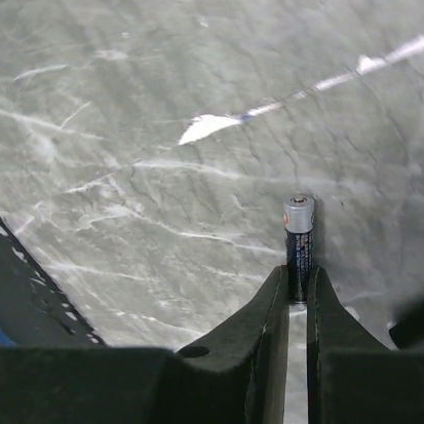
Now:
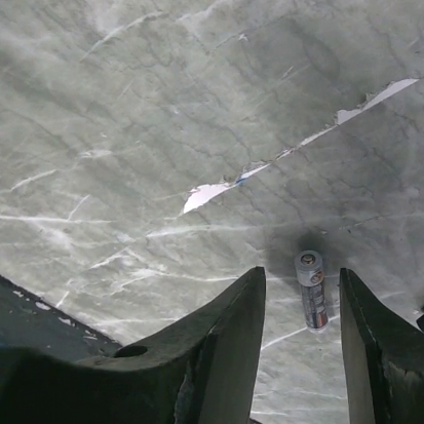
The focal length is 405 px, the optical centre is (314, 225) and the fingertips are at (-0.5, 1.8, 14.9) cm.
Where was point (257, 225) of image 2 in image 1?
[249, 175]
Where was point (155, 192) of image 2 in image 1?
[158, 113]
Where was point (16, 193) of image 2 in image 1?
[19, 84]
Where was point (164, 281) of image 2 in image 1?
[136, 226]
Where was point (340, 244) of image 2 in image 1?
[328, 218]
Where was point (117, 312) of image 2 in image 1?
[76, 255]
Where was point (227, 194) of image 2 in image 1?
[229, 131]
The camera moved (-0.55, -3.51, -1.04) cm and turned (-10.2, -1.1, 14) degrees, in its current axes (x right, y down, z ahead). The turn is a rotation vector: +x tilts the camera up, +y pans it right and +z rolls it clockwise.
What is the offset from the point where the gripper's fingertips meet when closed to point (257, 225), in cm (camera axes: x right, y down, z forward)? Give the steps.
Match in image 1: (249, 175)
Lens distortion: small
Corrected for the turn = (249, 175) rotated by (10.2, 1.1, -14) degrees = (235, 118)
Disparity in y = 118 − 225 = -107 px
Pixels from centre = 118 − 225 = -107 px
Depth = (focal length × move down − pixels from centre × move ahead) ÷ disparity = (405 × (-3.51) − (-107) × (-1.04)) ÷ (-107) = (-1421.55 − 111.28) ÷ (-107) = -1532.83 ÷ (-107) = 14.3 cm
Right of the camera = (x − centre x) × depth ÷ focal length = (257 − 314) × 14.3 ÷ 405 = -2.0 cm
Down from the camera = (y − centre y) × depth ÷ focal length = (225 − 225) × 14.3 ÷ 405 = 0.0 cm
From the fingertips = (right, down, depth) − fingertips = (-2.0, 0.0, 14.3) − (-0.5, 1.8, 14.9) = (-1.5, -1.8, -0.6) cm
Would the fingertips close on that exact spot? maybe
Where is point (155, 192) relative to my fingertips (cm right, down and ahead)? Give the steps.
Match in image 1: (158, 113)
Lens distortion: small
Corrected for the turn = (158, 113) rotated by (10.2, 1.1, -14) degrees = (125, 76)
Disparity in y = 76 − 192 = -116 px
Pixels from centre = 76 − 225 = -149 px
Depth = (focal length × move down − pixels from centre × move ahead) ÷ disparity = (405 × (-3.51) − (-149) × (-1.04)) ÷ (-116) = (-1421.55 − 154.96) ÷ (-116) = -1576.51 ÷ (-116) = 13.6 cm
Right of the camera = (x − centre x) × depth ÷ focal length = (155 − 314) × 13.6 ÷ 405 = -5.3 cm
Down from the camera = (y − centre y) × depth ÷ focal length = (192 − 225) × 13.6 ÷ 405 = -1.1 cm
From the fingertips = (right, down, depth) − fingertips = (-5.3, -1.1, 13.6) − (-0.5, 1.8, 14.9) = (-4.8, -2.9, -1.3) cm
Would the fingertips close on that exact spot? no
